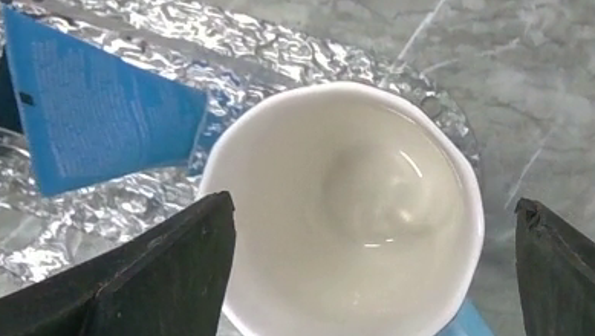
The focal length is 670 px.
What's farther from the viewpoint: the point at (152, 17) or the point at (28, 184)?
point at (152, 17)
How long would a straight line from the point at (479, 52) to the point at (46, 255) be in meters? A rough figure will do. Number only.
0.19
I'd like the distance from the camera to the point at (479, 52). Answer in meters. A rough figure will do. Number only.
0.29
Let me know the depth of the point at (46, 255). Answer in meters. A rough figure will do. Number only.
0.25
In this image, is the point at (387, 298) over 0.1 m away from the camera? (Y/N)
Y.
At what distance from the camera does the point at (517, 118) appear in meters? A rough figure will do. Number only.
0.29
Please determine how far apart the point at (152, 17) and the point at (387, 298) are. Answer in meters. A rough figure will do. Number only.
0.18
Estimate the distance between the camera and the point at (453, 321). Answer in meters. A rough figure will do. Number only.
0.19
